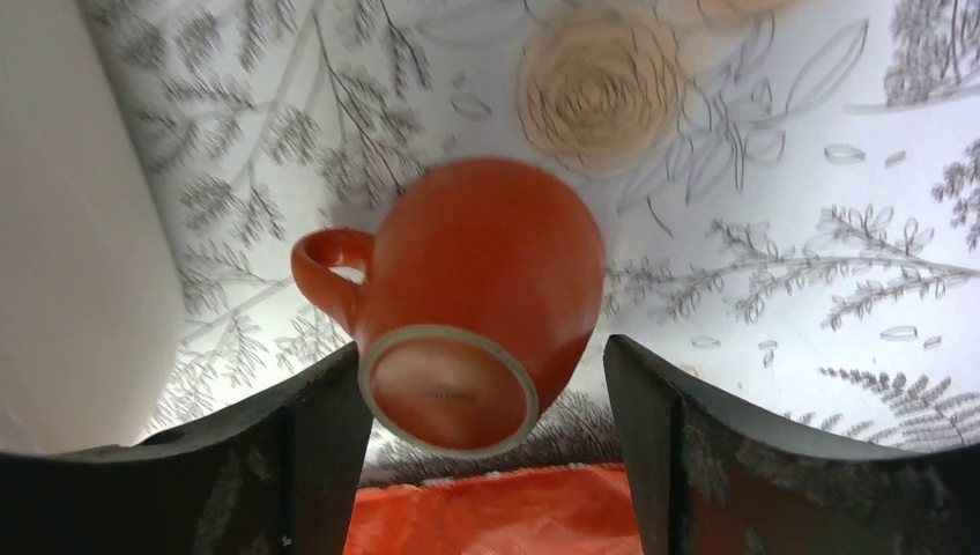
Query: Imagine wiping the image blank with a sideways stroke beginning at the left border. Does the dish at (x=59, y=231) vanish ahead of the centre point?
Result: yes
Query: If the hand sits mid-frame, which side of it, right or left, has more room to spare because of the dish at (x=59, y=231)?
Result: right
